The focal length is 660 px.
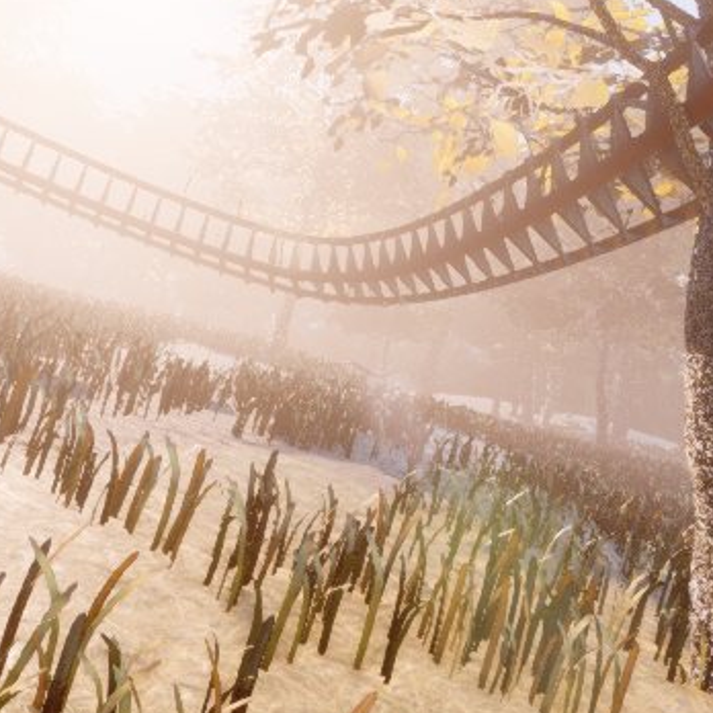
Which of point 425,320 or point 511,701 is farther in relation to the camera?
point 425,320

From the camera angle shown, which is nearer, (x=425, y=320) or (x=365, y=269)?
(x=365, y=269)

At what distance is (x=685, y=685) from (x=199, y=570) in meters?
5.64

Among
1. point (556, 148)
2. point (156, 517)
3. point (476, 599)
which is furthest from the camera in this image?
point (556, 148)

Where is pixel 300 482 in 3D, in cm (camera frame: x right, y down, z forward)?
(-97, 205, 1108)

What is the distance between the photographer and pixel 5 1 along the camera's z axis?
2103 inches

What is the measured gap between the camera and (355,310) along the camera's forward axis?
5310 cm

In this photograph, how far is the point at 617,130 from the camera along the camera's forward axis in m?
10.2

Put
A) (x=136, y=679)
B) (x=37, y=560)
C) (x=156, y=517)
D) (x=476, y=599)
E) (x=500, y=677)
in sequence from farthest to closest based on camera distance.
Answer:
(x=476, y=599), (x=156, y=517), (x=500, y=677), (x=37, y=560), (x=136, y=679)

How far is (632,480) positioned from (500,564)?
2982cm

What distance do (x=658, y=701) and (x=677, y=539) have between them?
9.58 metres

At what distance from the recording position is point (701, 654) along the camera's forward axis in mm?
7790

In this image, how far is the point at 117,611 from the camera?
5.21 m

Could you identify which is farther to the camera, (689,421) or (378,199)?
(378,199)

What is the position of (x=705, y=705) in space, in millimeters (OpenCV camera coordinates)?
(3697, 3677, 7393)

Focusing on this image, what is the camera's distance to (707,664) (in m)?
7.89

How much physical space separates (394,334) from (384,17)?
4840cm

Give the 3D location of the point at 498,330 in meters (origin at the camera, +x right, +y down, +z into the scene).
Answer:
(15.95, -3.22, 74.77)

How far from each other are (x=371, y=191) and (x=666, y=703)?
1417 inches

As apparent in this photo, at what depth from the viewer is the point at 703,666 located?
7743 mm

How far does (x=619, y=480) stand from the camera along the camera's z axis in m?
34.0

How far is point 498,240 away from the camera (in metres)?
14.6

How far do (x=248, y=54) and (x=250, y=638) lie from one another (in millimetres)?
40850
